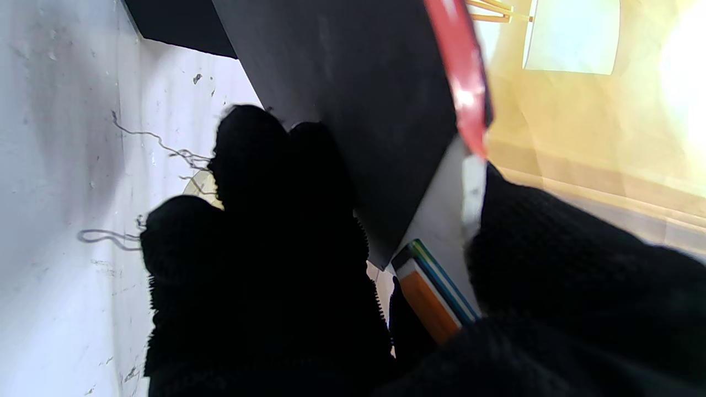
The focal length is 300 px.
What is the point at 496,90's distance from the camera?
568 millimetres

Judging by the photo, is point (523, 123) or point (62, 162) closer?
point (62, 162)

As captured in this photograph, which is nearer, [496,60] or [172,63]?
[172,63]

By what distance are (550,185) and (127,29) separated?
604 millimetres

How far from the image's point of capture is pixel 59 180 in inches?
6.68

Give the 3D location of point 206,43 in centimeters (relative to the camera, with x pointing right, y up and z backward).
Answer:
(-9.0, 9.6, -18.6)

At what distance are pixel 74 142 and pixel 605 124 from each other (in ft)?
2.40

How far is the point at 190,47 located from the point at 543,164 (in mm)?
564

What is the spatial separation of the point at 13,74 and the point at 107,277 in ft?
0.48

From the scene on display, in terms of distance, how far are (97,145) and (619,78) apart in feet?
2.56

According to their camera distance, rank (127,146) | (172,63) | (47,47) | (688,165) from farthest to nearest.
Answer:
1. (688,165)
2. (172,63)
3. (127,146)
4. (47,47)

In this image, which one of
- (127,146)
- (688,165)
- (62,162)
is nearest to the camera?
(62,162)

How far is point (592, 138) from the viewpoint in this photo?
539 millimetres

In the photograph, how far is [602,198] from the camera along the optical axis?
51.8 cm

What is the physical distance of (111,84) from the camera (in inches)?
7.36

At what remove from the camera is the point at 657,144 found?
52.9 centimetres

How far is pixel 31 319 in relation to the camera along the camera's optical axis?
17.2 cm

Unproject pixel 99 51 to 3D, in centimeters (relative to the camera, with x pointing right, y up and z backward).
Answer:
(-14.7, 8.6, -17.3)

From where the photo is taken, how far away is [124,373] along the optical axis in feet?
0.88

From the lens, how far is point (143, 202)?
24.0 centimetres

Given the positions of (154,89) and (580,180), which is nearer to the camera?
(154,89)

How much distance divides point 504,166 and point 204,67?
0.49 metres

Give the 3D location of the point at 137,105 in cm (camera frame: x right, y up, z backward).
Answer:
(-15.0, 6.5, -21.1)
